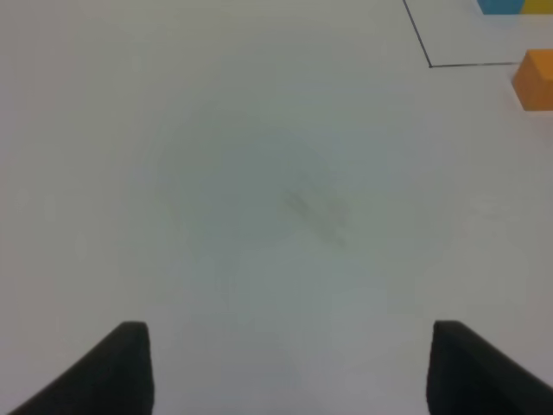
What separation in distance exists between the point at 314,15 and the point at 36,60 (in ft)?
0.943

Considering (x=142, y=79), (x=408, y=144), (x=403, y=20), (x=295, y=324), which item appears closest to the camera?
(x=295, y=324)

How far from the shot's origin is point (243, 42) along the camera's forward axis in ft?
1.779

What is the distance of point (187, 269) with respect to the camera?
0.392 m

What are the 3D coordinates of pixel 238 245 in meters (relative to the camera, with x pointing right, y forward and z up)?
(-0.029, 0.405, -0.031)

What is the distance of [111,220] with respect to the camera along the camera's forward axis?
1.365 ft

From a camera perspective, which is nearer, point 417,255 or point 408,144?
point 417,255

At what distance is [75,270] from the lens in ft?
1.279

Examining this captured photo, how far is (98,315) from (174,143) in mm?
164

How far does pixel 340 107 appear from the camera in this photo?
0.492 metres

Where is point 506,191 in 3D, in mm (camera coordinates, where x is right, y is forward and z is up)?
(192, 440, 11)

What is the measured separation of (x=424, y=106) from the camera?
1.624 ft

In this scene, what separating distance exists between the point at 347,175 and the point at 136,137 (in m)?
0.188

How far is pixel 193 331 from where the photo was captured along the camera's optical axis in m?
0.364

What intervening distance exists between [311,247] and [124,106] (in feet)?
0.732

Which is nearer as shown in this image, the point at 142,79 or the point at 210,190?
the point at 210,190

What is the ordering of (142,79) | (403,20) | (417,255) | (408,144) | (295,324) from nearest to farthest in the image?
(295,324), (417,255), (408,144), (142,79), (403,20)

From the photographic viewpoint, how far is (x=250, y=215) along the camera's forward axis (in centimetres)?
42.0

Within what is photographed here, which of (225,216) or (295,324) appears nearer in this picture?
(295,324)

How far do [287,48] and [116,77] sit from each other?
6.76 inches

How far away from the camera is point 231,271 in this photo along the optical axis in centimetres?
39.2

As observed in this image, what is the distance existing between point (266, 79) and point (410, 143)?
0.151 metres

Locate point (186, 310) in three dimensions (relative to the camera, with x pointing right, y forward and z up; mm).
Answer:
(-63, 373, -75)
